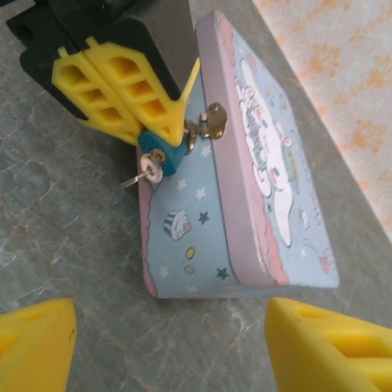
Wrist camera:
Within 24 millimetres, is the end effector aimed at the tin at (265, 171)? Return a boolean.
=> False
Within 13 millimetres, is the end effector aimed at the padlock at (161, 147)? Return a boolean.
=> False
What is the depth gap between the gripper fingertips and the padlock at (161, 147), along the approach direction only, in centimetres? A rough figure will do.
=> 7 centimetres.
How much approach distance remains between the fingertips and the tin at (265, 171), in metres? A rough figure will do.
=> 0.10 metres.
